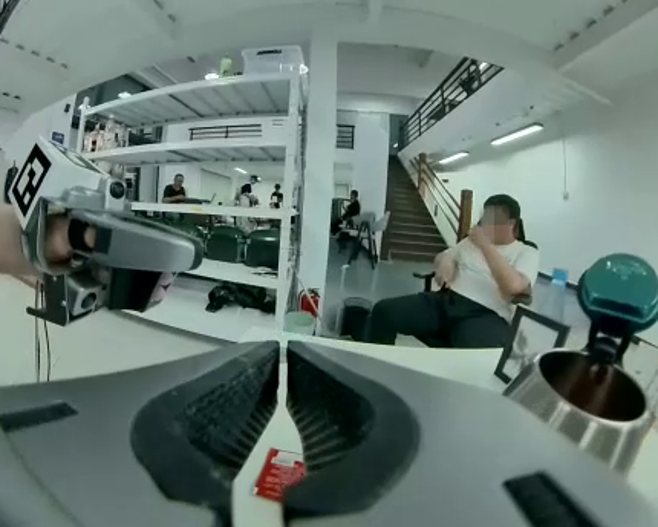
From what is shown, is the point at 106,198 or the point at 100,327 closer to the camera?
the point at 106,198

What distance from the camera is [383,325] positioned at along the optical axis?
132.5 cm

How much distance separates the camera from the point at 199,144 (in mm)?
1182

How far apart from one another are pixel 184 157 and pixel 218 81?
2.417ft

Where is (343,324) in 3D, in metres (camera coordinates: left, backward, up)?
(-0.127, -1.954, -0.507)

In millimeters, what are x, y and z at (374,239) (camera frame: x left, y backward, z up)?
(-723, -3688, 368)

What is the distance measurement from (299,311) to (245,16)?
2.694 metres

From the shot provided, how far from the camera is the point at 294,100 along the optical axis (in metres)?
1.115

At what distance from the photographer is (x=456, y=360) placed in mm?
491

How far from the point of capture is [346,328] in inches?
76.31

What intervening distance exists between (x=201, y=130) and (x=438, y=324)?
8.327 m

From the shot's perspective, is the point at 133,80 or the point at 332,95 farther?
the point at 133,80

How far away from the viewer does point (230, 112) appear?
160.3 centimetres

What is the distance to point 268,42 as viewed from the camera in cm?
148.9

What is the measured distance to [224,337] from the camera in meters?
1.448

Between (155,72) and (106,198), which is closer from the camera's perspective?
(106,198)

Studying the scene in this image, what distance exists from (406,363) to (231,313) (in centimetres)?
157.5
